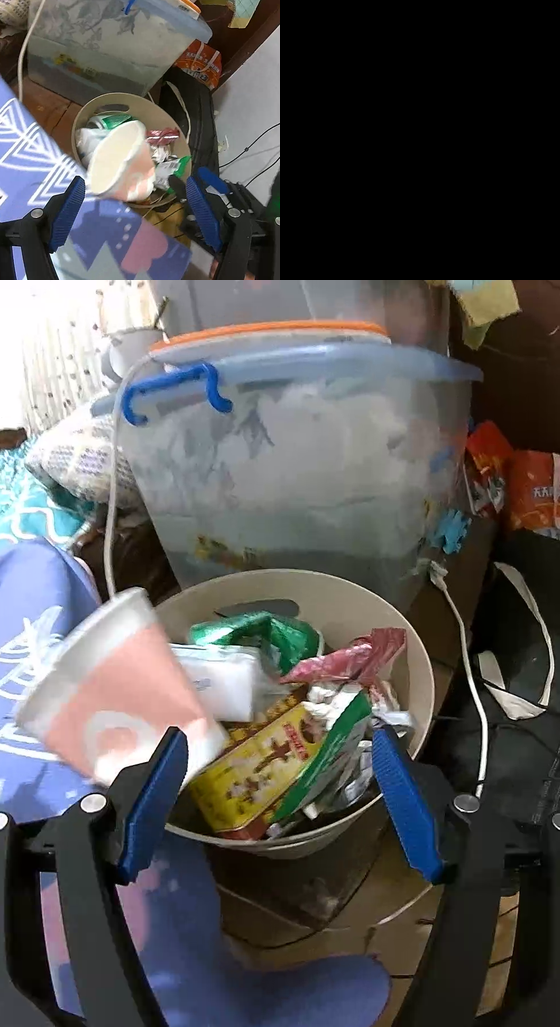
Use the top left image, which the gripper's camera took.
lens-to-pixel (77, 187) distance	10.0 cm
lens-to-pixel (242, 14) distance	26.1 cm
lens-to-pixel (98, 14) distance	27.3 cm
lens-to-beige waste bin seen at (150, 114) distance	34.7 cm
